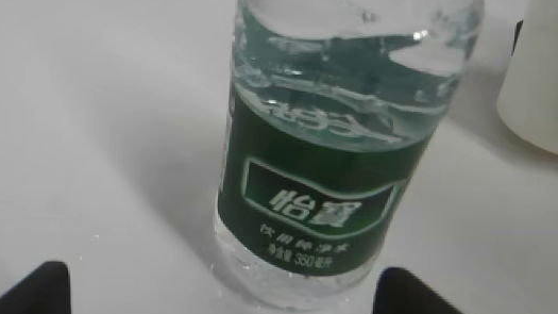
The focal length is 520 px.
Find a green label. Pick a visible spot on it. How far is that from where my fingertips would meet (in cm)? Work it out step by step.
Where the fingertips would meet: pixel (230, 294), depth: about 12.0 cm
Green label: pixel (310, 205), depth: about 12.8 cm
Ahead = object depth - fingertip depth = 12.8 - 12.0 = 0.8 cm
Right of the fingertips: about 2.0 cm
Down from the fingertips: about -2.0 cm
Straight-line distance = sqrt(ahead^2 + right^2 + down^2) = sqrt(0.8^2 + 2.0^2 + (-2.0)^2) = 2.9 cm
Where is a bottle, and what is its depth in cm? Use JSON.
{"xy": [306, 168], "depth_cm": 12.1}
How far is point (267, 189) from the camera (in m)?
0.13
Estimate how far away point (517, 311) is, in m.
0.18
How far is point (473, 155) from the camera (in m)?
0.24
